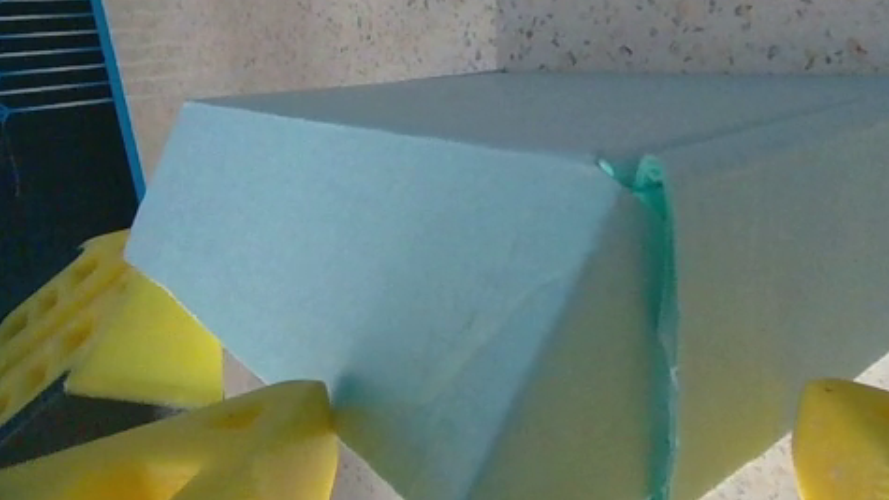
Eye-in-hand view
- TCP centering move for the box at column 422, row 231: 18 millimetres left and 21 millimetres up
